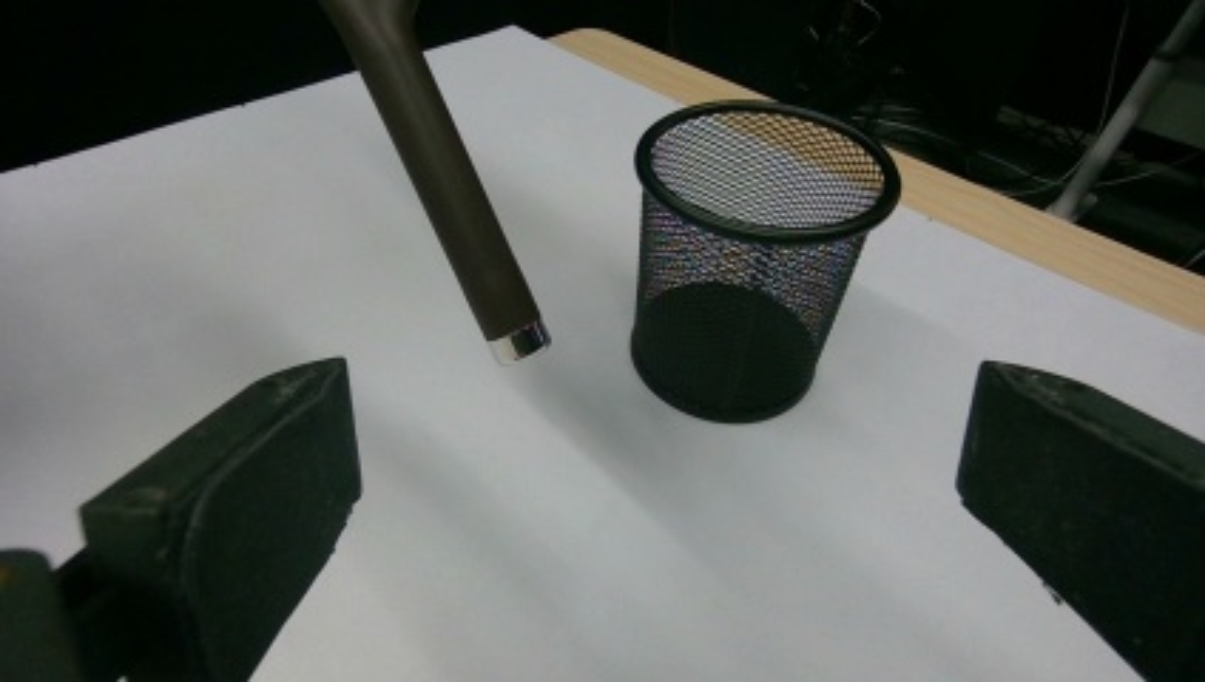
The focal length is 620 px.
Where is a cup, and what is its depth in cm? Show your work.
Location: (768, 177)
Edge pixels: (661, 397), (798, 109)
Size in the image = √((798 − 661)² + (397 − 109)²) = 319 px
Physical size ≈ 12.5 cm
Distance from the camera = focal length × physical size / size in the image = 620 × 12.5 / 319 = 24.3 cm
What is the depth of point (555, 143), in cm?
41.3
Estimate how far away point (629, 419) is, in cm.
25.6
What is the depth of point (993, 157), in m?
1.64
